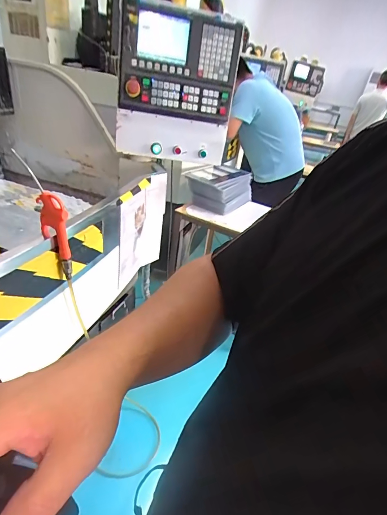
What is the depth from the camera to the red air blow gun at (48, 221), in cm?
69.5
